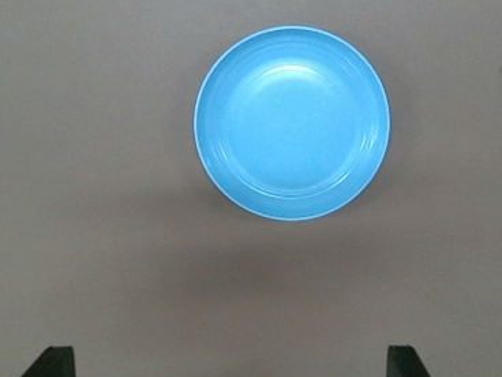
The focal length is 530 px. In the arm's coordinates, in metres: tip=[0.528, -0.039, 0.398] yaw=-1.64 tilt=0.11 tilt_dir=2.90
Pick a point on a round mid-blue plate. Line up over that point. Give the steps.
Round mid-blue plate: at (291, 107)
Spot straight below the gripper: (263, 140)
Gap right in the picture ≈ 0.030 m
Gap up in the picture ≈ 0.035 m
Picture right, in the arm's axes = (cos(yaw), sin(yaw)) = (cos(-1.64), sin(-1.64)) = (-0.069, -0.998)
Picture up, in the arm's axes = (-sin(yaw), cos(yaw)) = (0.998, -0.069)
Move = gap right * picture right + gap up * picture up = 0.030 * (-0.069, -0.998) + 0.035 * (0.998, -0.069) = (0.033, -0.032) m
New position = tip + move = (0.528, -0.039) + (0.033, -0.032) = (0.561, -0.071) m
Distance to move = sqrt(0.033^2 + (-0.032)^2) = 0.046 m
Lined up before moving (within 0.02 m)? 0.046 >= 0.02, so no
